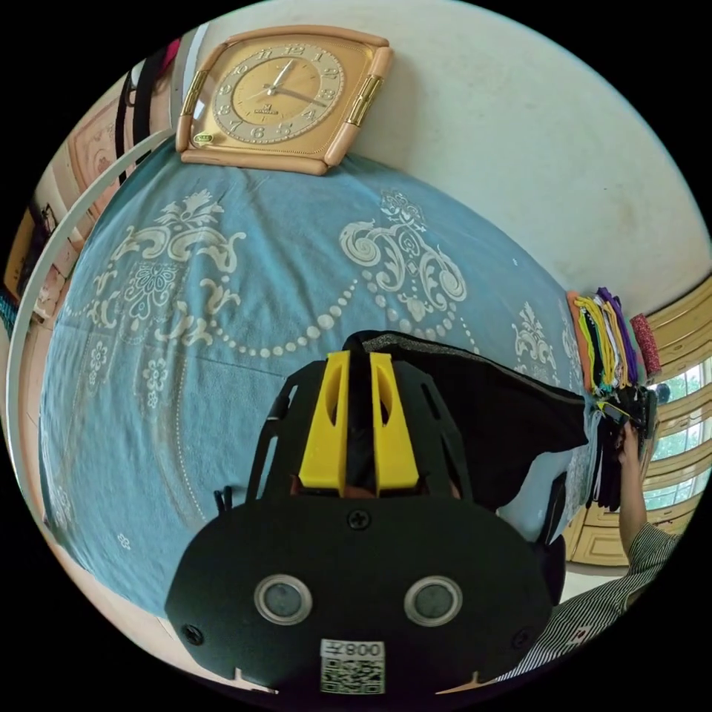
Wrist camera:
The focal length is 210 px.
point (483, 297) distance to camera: 445 mm
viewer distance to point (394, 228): 403 mm
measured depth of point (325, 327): 297 mm
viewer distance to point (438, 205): 496 mm
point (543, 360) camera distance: 499 mm
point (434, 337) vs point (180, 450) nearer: point (180, 450)
